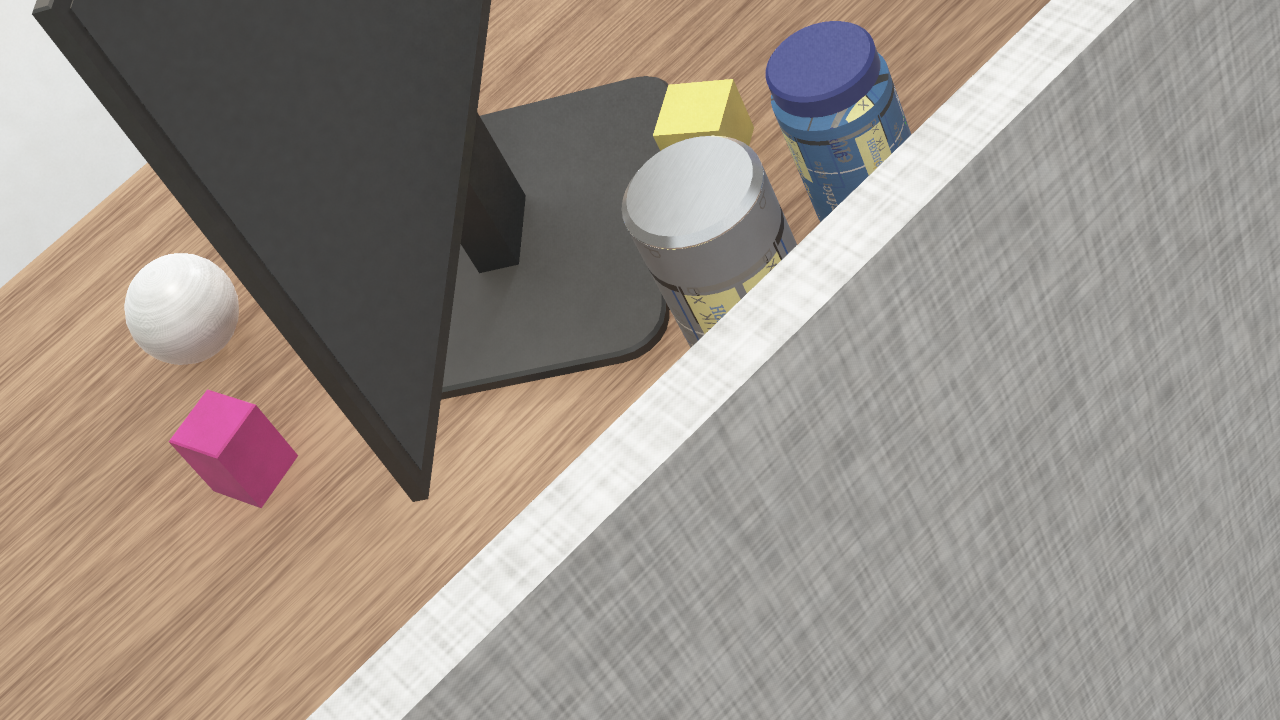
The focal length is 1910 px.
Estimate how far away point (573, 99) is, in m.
1.17
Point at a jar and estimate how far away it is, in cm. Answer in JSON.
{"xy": [834, 108], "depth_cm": 95.4}
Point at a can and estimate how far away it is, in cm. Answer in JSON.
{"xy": [705, 227], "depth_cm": 92.1}
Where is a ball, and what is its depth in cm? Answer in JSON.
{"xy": [181, 309], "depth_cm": 111.1}
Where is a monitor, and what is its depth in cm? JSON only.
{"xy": [378, 188], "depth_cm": 90.4}
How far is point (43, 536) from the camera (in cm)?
111.4
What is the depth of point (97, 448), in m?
1.15
